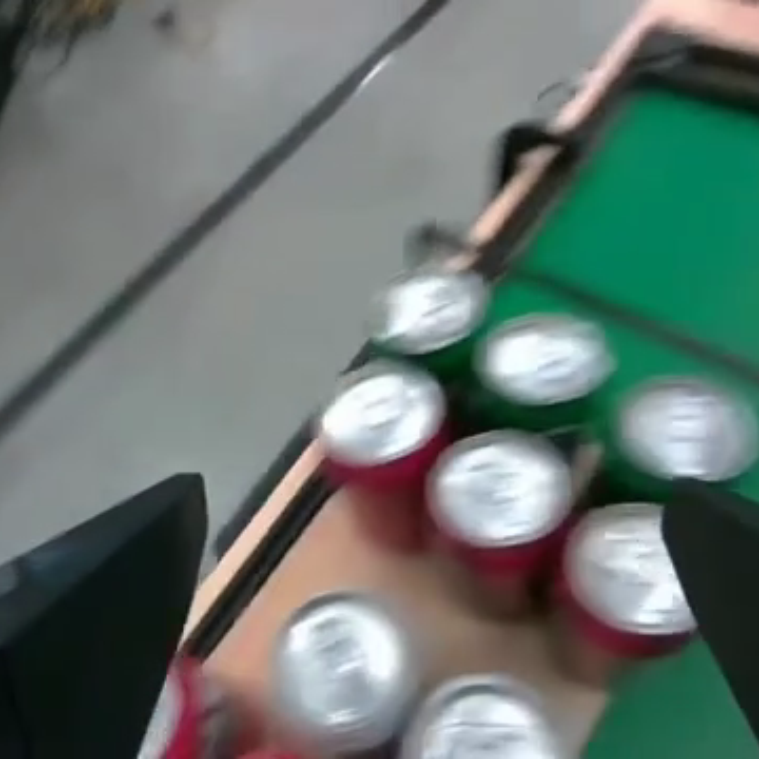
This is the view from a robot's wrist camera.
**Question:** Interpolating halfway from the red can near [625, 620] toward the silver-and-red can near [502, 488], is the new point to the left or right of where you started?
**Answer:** Left

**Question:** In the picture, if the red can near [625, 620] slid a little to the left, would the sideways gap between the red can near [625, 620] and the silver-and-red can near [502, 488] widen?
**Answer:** No

